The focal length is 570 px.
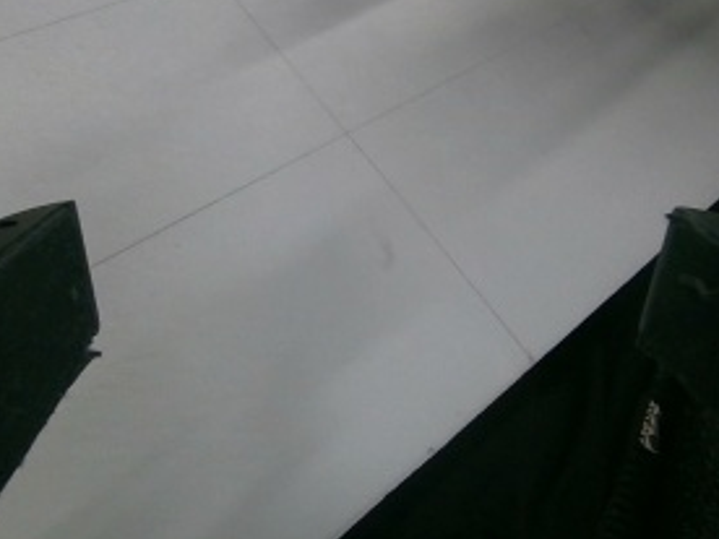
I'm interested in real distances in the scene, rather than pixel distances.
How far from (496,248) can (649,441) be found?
12.1 centimetres

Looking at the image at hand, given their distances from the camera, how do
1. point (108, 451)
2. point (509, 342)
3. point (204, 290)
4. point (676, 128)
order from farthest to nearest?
point (676, 128), point (509, 342), point (204, 290), point (108, 451)

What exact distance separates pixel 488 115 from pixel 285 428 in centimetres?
15.3

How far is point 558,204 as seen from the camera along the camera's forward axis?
230 mm

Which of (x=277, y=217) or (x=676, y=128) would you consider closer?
(x=277, y=217)

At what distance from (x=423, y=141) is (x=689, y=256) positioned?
0.15m

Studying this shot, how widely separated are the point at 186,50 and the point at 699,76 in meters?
0.25

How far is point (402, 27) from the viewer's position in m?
0.25

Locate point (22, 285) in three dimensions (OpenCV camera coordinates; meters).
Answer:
(-0.044, 0.002, 0.071)

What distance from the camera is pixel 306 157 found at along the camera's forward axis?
0.677ft

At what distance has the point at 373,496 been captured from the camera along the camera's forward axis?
165 mm

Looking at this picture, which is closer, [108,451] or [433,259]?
[108,451]

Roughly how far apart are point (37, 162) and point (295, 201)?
0.09 m

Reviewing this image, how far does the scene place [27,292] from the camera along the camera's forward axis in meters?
0.07

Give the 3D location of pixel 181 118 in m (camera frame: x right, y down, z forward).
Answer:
(-0.064, -0.054, 0.198)

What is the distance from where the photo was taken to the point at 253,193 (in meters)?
0.19

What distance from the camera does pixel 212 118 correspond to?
202mm

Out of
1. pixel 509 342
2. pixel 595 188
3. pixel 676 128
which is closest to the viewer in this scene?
pixel 509 342

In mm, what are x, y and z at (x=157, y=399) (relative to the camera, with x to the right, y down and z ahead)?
(-58, 37, 159)

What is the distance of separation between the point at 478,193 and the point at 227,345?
0.11 meters

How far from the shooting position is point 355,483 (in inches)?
6.50

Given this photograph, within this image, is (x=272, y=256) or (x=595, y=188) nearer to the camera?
(x=272, y=256)

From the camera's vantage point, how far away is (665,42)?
0.29 metres
